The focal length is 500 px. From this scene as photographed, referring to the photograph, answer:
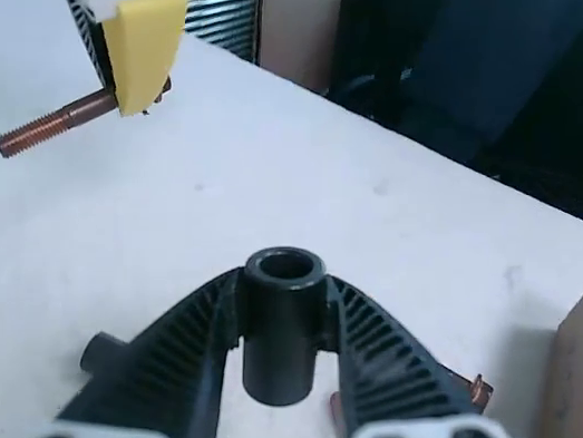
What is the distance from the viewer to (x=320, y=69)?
173.0 centimetres

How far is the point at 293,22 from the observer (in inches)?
58.12

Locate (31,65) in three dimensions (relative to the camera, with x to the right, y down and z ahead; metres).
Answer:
(-0.219, -0.130, 0.429)

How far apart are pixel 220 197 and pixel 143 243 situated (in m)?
0.069

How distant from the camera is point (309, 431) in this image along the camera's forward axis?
22.9 cm

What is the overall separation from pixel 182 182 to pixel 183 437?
285 millimetres

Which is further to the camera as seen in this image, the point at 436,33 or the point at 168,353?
the point at 436,33

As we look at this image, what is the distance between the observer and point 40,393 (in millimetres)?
217

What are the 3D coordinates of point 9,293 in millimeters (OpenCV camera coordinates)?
(-139, 37, 253)

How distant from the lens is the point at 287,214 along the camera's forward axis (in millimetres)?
350

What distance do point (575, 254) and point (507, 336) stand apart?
0.436ft

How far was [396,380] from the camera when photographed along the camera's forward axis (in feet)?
0.307

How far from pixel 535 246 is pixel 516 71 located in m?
0.175

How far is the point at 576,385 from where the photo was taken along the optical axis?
234mm

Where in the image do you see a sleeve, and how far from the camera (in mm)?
(282, 352), 128 mm

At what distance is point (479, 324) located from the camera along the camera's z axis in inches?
12.05

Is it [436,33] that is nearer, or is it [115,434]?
[115,434]

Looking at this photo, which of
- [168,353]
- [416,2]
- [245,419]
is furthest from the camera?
[416,2]
